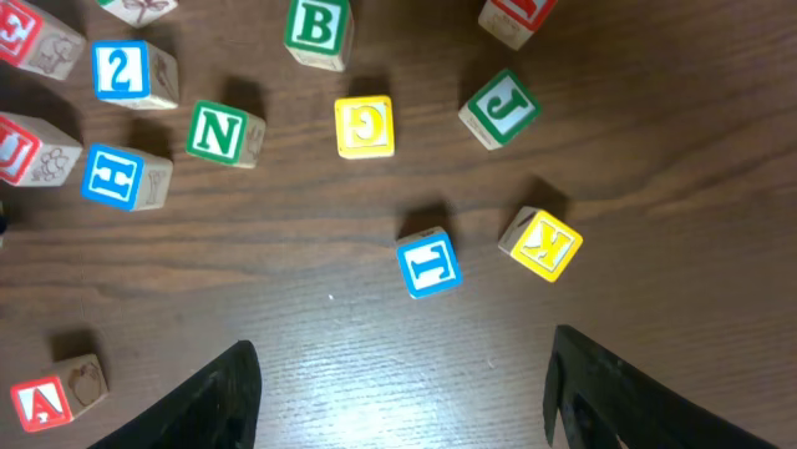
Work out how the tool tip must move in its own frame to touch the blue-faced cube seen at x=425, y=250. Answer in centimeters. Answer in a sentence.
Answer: The gripper should go 1.6 cm to the right, 3.4 cm down and 12.3 cm forward.
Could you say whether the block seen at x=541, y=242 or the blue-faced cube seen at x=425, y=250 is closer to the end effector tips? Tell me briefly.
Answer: That's the blue-faced cube.
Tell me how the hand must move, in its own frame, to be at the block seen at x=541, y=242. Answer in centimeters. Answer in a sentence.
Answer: Move 7.9 cm to the right, 3.0 cm down and 12.4 cm forward.
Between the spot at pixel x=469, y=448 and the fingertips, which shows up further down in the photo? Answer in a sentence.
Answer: The spot at pixel x=469, y=448 is further down in the photo.
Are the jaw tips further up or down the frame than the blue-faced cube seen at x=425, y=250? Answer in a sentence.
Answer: In the frame, the jaw tips appear further down.
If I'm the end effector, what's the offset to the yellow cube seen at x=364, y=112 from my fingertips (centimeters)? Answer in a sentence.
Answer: Travel 1.7 cm to the left, 3.5 cm up and 14.6 cm forward.
